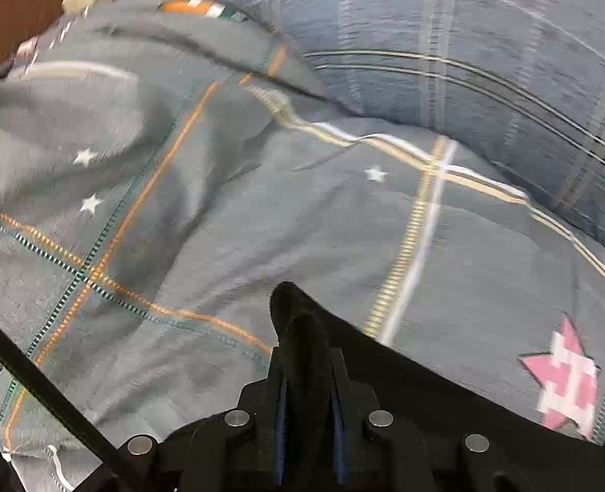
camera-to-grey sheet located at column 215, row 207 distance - 25.9 cm
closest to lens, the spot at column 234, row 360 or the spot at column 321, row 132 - The spot at column 234, row 360
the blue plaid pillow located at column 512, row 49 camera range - 16.9 cm
